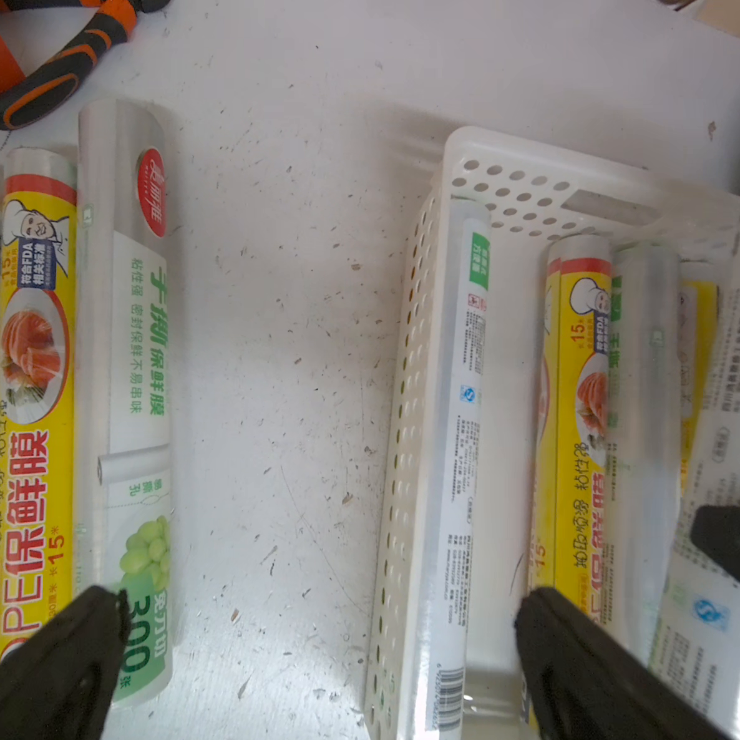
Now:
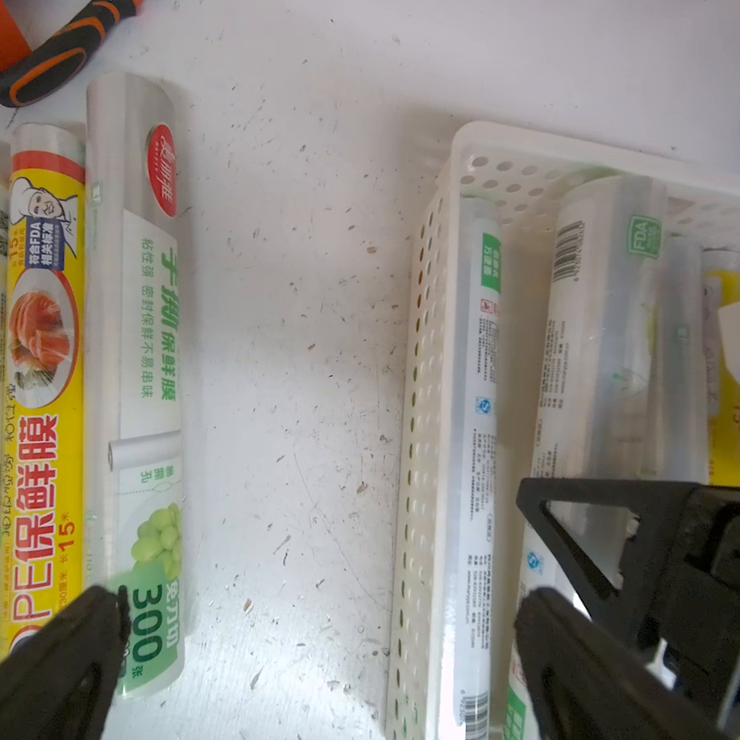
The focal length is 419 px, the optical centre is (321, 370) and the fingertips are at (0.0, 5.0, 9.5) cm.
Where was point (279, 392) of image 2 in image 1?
[266, 405]
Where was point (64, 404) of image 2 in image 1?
[55, 420]
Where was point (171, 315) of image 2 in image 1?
[160, 332]
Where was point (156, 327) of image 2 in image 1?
[145, 344]
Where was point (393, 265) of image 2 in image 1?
[377, 282]
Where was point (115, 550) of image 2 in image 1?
[104, 562]
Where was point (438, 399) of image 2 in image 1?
[424, 386]
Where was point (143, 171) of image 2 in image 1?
[133, 194]
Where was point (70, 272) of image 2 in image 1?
[61, 292]
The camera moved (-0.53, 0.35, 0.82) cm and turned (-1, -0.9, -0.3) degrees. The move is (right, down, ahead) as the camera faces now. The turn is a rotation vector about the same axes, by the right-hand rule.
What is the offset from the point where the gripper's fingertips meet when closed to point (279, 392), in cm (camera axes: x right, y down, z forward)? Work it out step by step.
Match in image 1: (266, 405)
Lens distortion: small
Corrected for the turn = (266, 405) rotated by (1, 0.9, 0.3) degrees = (273, 397)
Parallax in x = 273 - 279 = -6 px, too small to triangulate
Depth by eye: about 26.7 cm
Right of the camera = (x - centre x) * depth / focal length = (279 - 321) * 26.7 / 419 = -2.7 cm
Down from the camera = (y - centre y) * depth / focal length = (392 - 370) * 26.7 / 419 = 1.4 cm
Offset = (right, down, depth) - fingertips = (-2.7, 1.4, 26.7) - (0.0, 5.0, 9.5) = (-2.7, -3.6, 17.2) cm
If I closed now, would that point be between the fingertips? no
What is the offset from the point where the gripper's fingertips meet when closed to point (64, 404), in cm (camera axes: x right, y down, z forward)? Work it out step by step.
Match in image 1: (55, 420)
Lens distortion: small
Corrected for the turn = (55, 420) rotated by (1, 0.9, 0.3) degrees = (64, 411)
Parallax in y = 411 - 404 = 7 px, too small to triangulate
Depth by eye: about 21.3 cm
Right of the camera = (x - centre x) * depth / focal length = (64 - 321) * 21.3 / 419 = -13.1 cm
Down from the camera = (y - centre y) * depth / focal length = (404 - 370) * 21.3 / 419 = 1.7 cm
Offset = (right, down, depth) - fingertips = (-13.1, 1.7, 21.3) - (0.0, 5.0, 9.5) = (-13.1, -3.3, 11.8) cm
If I closed now, would that point be between the fingertips? no
